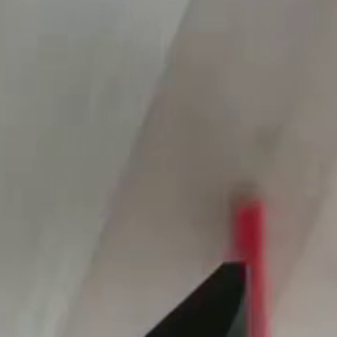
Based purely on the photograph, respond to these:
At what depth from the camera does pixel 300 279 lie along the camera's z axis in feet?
0.51

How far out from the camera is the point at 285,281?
155 mm

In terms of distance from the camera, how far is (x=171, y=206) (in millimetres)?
150

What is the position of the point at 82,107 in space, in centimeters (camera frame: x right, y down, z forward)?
(-1.9, -1.3, 14.5)

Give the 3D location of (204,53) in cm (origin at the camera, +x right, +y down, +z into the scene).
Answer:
(0.9, -2.6, 14.6)

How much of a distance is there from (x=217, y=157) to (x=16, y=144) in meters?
0.04

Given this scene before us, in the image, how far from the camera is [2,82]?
0.14 m

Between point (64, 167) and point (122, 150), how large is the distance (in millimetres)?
13

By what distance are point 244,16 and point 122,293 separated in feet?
0.23

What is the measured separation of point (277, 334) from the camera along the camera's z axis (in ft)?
0.51

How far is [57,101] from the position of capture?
0.14 metres

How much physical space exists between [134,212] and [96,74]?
0.03 metres

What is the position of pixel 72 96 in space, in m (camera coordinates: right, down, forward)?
(-0.021, -0.016, 0.144)

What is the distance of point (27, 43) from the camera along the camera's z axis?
5.60 inches

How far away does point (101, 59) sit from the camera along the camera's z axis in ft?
0.47

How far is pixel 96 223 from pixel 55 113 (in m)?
0.03

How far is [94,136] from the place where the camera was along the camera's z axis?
0.15m
